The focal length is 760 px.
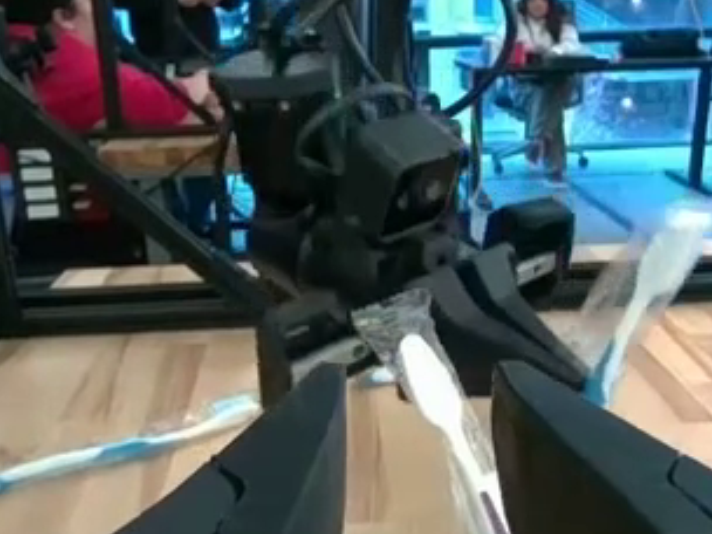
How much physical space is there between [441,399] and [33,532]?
0.281 m

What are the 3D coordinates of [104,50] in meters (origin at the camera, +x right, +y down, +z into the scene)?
(-0.571, -0.491, 1.734)

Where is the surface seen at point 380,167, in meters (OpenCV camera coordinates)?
(0.011, -0.042, 0.325)

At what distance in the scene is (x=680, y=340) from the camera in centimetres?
60.8

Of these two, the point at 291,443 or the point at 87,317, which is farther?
the point at 87,317

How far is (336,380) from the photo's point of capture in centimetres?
9.8

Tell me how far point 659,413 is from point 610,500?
47.6 cm

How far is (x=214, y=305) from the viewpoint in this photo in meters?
0.674

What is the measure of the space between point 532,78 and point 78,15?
2.808 meters

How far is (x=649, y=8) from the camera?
172.65 inches

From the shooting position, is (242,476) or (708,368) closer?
(242,476)

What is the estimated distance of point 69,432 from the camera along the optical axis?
50.8 cm

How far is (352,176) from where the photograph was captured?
33.9 cm

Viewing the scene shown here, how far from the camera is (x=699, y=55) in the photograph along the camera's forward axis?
4.332m

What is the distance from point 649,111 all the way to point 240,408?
439.8cm

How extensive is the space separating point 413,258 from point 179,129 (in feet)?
4.924

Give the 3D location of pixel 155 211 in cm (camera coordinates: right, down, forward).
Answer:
(-16.7, -4.6, 63.9)

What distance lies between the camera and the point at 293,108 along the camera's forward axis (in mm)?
352

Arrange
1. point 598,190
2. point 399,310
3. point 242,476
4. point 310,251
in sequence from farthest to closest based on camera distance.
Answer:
point 598,190, point 310,251, point 399,310, point 242,476

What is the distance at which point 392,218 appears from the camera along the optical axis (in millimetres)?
337

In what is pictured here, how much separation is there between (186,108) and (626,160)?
334.5cm

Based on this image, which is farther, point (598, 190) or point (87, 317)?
point (598, 190)

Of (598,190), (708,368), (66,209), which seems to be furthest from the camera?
(598,190)
